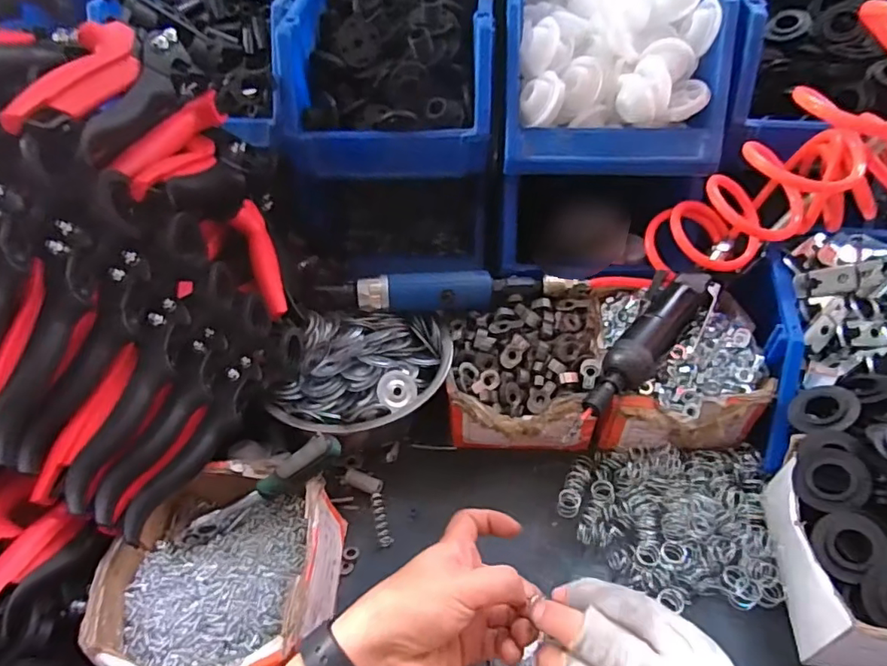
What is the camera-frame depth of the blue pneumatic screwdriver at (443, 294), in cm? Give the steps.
Opposite edges: (313, 297), (543, 288)
Real size across the line of sight ≈ 21.6 cm
Size in pixels = √((543 − 313)² + (297 − 288)²) = 230 px
Focal length ≈ 540 px
Depth = focal length × real size ÷ size in pixels = 540 × 21.6 ÷ 230 = 50.7 cm
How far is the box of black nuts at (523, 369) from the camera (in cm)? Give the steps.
Opposite edges: (562, 291), (562, 450)
Real size across the line of sight ≈ 15.1 cm
Size in pixels = 450 − 291 = 159 px
Depth = focal length × real size ÷ size in pixels = 540 × 15.1 ÷ 159 = 51.3 cm
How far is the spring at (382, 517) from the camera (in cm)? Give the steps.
Opposite edges: (374, 492), (387, 548)
Real size across the line of sight ≈ 5.0 cm
Size in pixels = √((387 − 374)² + (548 − 492)²) = 57 px
Depth = focal length × real size ÷ size in pixels = 540 × 5.0 ÷ 57 = 47.4 cm
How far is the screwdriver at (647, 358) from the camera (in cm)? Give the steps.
Opposite edges: (706, 274), (582, 426)
Real size across the line of sight ≈ 16.9 cm
Size in pixels = √((706 − 582)² + (426 − 274)²) = 196 px
Depth = focal length × real size ÷ size in pixels = 540 × 16.9 ÷ 196 = 46.6 cm
